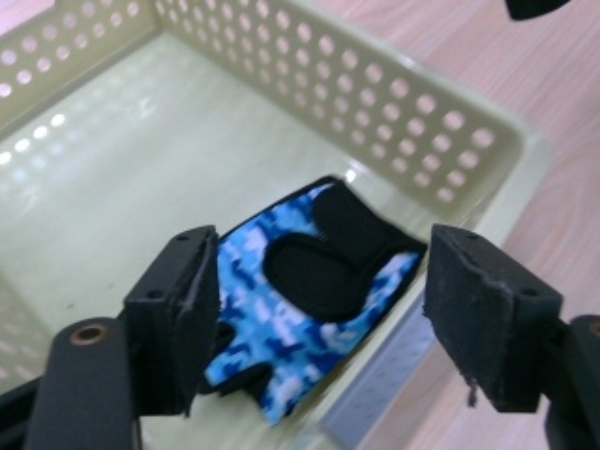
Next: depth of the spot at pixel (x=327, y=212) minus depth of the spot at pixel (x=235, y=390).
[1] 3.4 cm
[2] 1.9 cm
1

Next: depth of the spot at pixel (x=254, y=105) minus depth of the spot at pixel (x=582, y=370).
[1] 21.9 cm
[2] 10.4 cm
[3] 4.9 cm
1

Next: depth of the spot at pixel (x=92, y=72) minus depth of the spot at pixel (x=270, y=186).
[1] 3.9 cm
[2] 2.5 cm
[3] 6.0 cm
1

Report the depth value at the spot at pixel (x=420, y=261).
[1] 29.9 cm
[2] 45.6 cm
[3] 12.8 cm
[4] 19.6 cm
4

